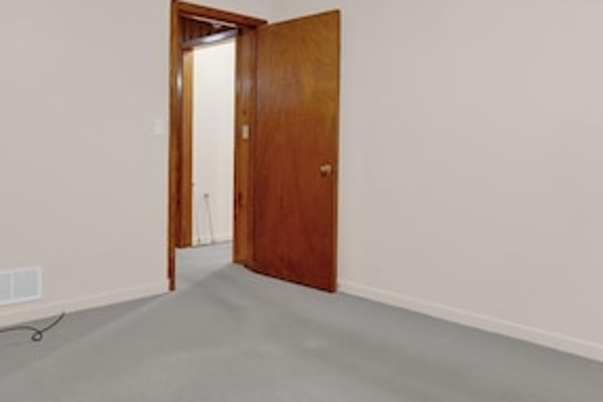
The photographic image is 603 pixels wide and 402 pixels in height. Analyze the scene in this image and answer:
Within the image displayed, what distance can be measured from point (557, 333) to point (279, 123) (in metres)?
2.25

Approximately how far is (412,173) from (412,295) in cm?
77

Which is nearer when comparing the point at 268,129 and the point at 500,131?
the point at 500,131

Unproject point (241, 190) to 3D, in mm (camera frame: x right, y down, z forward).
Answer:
(-544, -110, 4532)

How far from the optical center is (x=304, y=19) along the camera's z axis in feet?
12.5

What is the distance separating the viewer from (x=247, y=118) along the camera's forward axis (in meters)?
4.38

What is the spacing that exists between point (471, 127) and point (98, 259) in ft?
7.86

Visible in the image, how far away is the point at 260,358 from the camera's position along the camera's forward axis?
8.55ft

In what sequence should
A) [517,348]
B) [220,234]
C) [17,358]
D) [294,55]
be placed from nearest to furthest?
[17,358] → [517,348] → [294,55] → [220,234]

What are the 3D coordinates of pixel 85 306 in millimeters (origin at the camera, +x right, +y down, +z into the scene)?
(-1349, 639, 3200)

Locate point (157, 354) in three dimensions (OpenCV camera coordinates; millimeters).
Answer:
(-719, 736, 2586)

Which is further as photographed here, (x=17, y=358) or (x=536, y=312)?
(x=536, y=312)

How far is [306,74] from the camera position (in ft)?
12.6

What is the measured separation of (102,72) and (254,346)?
6.19ft

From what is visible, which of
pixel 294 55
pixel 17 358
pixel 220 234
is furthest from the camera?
pixel 220 234

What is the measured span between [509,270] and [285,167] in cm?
172

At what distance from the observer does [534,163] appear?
114 inches

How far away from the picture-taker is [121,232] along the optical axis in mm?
3347

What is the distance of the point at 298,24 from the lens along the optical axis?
385 cm

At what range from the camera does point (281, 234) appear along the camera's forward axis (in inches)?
162

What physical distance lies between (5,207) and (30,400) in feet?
3.94

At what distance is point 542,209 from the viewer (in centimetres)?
290

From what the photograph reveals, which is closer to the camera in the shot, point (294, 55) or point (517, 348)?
point (517, 348)
